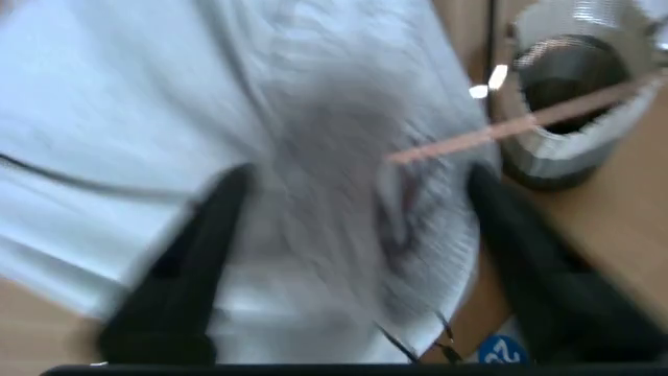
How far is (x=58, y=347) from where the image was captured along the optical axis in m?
0.999

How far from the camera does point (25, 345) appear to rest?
3.090 ft

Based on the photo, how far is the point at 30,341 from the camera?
942mm

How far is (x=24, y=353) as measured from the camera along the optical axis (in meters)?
0.958
